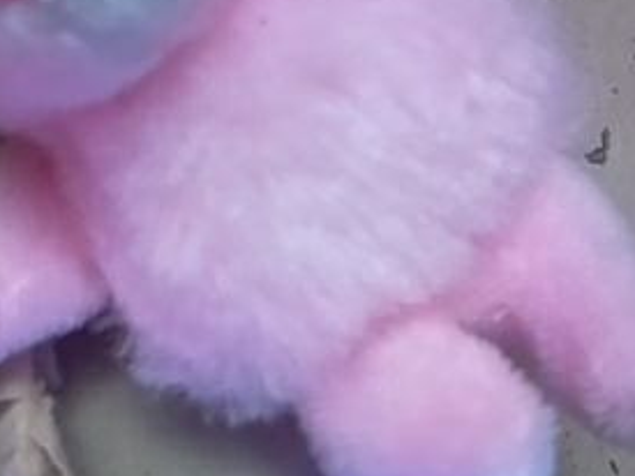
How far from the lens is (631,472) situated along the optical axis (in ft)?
0.23

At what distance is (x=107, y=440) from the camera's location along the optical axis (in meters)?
0.06

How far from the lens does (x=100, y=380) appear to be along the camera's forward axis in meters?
0.06

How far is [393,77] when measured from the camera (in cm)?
5.4

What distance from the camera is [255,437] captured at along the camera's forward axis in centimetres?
6.4

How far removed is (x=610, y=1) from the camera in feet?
0.25

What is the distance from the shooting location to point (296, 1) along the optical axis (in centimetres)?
5.3
